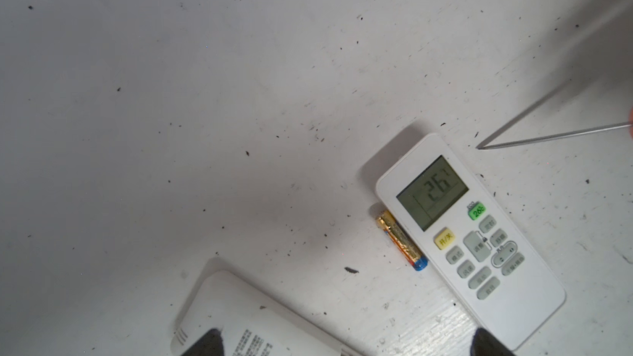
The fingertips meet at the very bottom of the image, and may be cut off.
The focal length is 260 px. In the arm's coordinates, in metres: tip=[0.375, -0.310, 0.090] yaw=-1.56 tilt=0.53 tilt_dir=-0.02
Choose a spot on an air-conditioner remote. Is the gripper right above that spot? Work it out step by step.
Air-conditioner remote: pixel (468, 243)
Spot straight below the gripper: (340, 283)
Error right in the image: about 0.078 m
Error up in the image: about 0.026 m
Image right, in the arm's axes = (cos(yaw), sin(yaw)) = (cos(-1.56), sin(-1.56)) = (0.011, -1.000)
Image up, in the arm's axes = (-sin(yaw), cos(yaw)) = (1.000, 0.011)
Move = error right * image right + error up * image up = 0.078 * (0.011, -1.000) + 0.026 * (1.000, 0.011) = (0.027, -0.078) m
Goal = tip + move = (0.375, -0.310) + (0.027, -0.078) = (0.402, -0.388) m
Distance to move = sqrt(0.027^2 + (-0.078)^2) = 0.083 m
Lined up (within 0.02 m)? 0.083 >= 0.02, so no
